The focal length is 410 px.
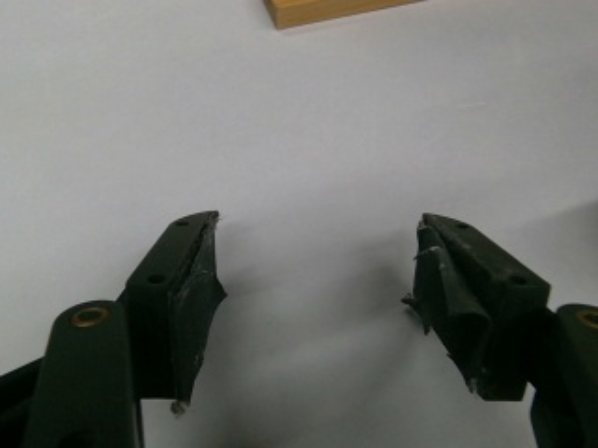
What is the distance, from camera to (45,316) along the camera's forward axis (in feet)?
0.42

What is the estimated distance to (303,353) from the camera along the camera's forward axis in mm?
127

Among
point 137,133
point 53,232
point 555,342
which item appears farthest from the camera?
point 137,133

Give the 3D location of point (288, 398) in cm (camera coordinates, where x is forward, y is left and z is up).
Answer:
(12.1, 0.3, -5.2)

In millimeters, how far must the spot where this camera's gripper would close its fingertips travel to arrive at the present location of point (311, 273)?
27

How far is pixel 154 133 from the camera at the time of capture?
0.16m

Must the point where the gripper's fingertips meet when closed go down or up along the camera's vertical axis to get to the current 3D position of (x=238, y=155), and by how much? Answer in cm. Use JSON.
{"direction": "up", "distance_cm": 3.4}

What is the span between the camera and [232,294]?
134 millimetres

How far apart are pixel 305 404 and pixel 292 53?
0.15 metres

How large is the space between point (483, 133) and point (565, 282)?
0.07 m

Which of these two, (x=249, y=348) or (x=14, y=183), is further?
(x=14, y=183)

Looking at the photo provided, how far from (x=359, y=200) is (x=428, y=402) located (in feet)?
0.23

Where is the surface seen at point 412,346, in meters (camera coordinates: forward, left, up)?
(0.122, -0.034, -0.037)

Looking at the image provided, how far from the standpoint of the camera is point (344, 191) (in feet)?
0.51

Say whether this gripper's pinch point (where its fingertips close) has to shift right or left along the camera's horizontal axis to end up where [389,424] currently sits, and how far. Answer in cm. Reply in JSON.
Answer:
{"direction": "right", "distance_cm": 2.1}

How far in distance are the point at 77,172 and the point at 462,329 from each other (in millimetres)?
144

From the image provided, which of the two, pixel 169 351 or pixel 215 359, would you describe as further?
pixel 215 359

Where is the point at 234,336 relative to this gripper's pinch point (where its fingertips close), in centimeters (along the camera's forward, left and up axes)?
(1.1, 2.5, -2.7)

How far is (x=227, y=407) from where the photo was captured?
0.392 ft

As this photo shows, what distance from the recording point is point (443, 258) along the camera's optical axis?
0.09m

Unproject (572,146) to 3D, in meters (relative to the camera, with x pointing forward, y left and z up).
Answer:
(0.166, -0.110, 0.031)

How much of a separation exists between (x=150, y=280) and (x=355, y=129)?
11.7cm

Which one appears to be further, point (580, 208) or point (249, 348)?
point (580, 208)

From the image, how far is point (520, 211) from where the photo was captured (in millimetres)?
152

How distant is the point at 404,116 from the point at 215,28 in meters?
0.10

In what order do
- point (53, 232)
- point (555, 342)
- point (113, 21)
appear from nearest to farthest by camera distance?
point (555, 342) < point (53, 232) < point (113, 21)

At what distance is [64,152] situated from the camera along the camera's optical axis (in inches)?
6.16
